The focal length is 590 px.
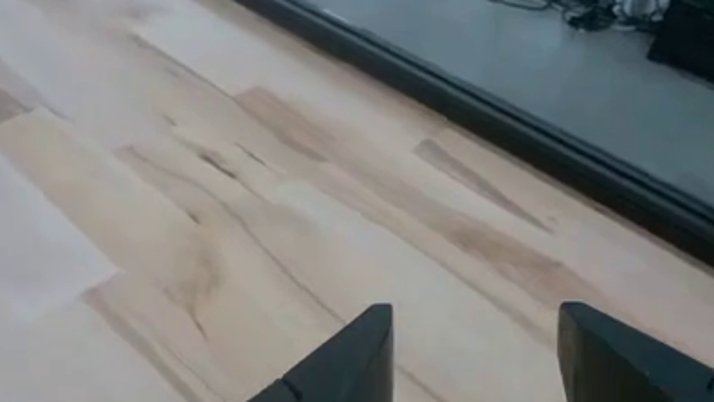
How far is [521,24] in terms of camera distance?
103.97 inches

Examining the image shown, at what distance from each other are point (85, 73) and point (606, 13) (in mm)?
2827

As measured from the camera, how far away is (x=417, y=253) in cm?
30.5

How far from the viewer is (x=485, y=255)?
1.006 feet

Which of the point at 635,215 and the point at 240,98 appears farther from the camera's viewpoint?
the point at 240,98

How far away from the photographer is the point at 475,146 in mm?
383

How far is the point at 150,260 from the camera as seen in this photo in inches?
11.43

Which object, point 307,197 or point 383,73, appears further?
point 383,73

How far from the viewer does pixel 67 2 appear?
0.491 meters

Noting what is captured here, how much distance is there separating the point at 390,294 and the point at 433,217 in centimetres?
6.3

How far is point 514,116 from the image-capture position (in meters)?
0.392

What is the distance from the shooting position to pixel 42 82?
1.321 feet

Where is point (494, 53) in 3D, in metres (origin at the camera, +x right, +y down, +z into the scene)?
(0.576, -0.612, 2.400)

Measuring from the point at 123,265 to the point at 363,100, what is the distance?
7.84 inches

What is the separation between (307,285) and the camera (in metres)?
0.284

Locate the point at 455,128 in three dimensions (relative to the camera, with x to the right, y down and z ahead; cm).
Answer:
(6.8, -4.9, 39.6)

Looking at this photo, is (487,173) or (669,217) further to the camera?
(487,173)

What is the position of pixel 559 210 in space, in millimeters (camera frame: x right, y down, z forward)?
(121, 5, 338)

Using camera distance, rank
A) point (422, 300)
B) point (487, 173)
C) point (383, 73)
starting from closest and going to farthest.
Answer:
point (422, 300), point (487, 173), point (383, 73)

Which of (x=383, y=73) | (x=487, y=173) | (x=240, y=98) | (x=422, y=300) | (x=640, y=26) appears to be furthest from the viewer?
(x=640, y=26)

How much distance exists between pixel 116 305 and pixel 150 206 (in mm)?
66

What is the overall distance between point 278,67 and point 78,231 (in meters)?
0.195

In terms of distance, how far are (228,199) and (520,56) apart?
7.466 feet
